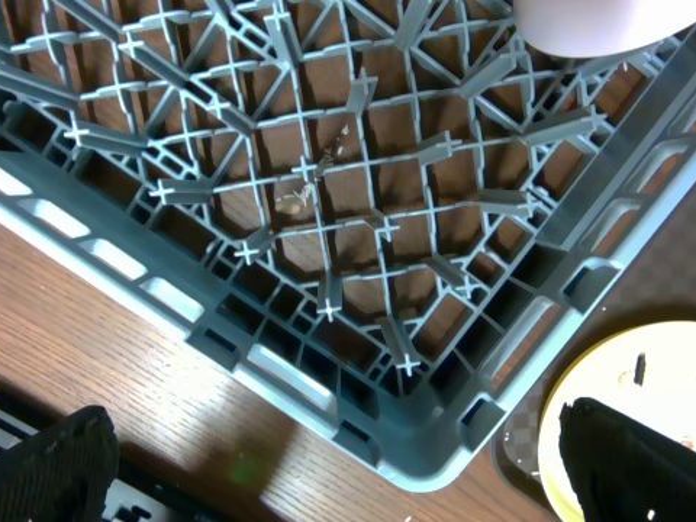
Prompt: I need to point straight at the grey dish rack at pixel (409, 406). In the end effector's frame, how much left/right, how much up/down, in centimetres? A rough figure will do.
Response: 5 centimeters right, 16 centimeters down

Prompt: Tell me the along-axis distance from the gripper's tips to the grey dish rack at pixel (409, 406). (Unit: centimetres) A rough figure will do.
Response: Approx. 18 centimeters

